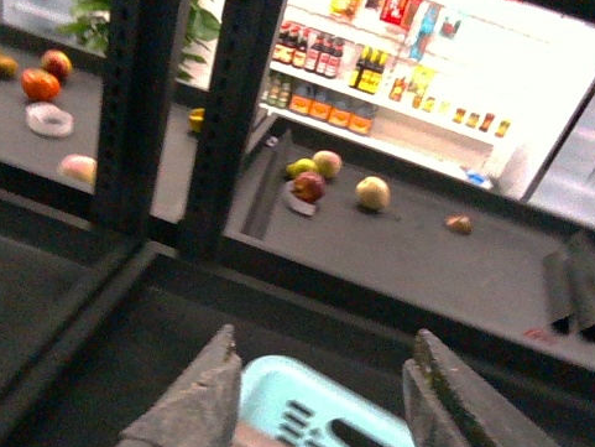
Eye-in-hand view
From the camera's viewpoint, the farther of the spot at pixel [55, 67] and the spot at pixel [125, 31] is the spot at pixel [55, 67].
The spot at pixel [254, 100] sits 0.693 metres from the camera.
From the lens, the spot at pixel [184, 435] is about 0.070 metres away.
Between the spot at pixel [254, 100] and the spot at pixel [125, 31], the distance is 0.188 metres.
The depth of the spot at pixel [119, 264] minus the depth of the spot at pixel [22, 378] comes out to 0.203 metres.
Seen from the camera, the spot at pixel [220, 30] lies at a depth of 0.640 metres.
